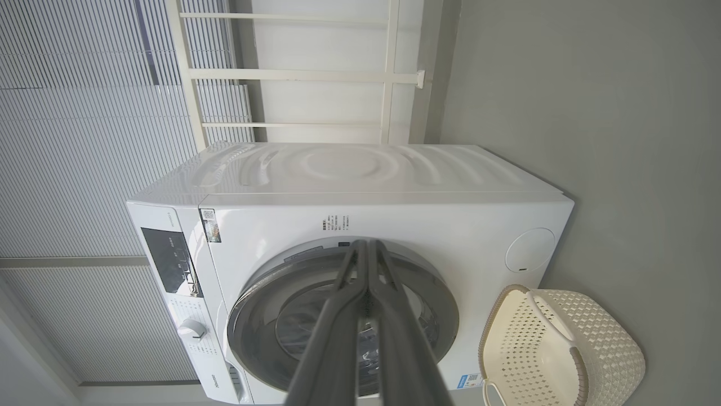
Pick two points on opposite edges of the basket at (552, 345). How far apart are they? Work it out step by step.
True span ≈ 29.3 cm
Endpoints: (480, 345), (637, 345)
Span in pixels = 637 − 480 = 157 px
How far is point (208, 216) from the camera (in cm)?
46.2
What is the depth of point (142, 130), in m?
1.292
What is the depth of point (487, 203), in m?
0.501
